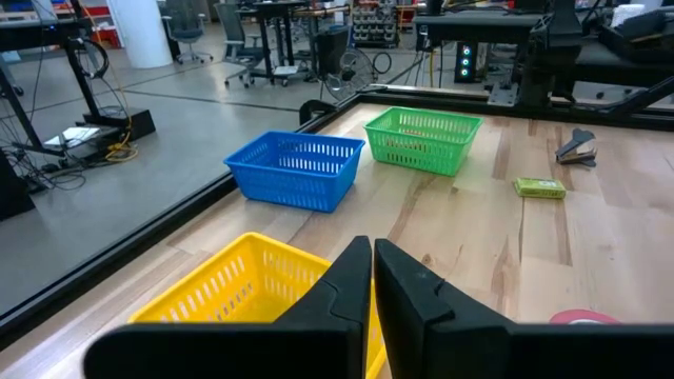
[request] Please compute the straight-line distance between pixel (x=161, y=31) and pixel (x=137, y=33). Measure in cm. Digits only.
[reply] 26.0
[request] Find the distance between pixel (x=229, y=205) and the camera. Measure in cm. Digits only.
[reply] 48.3
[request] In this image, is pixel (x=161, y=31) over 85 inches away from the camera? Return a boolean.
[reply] True
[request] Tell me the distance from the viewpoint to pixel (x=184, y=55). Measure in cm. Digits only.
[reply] 448.6
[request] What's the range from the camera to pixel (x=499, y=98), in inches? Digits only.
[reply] 31.0
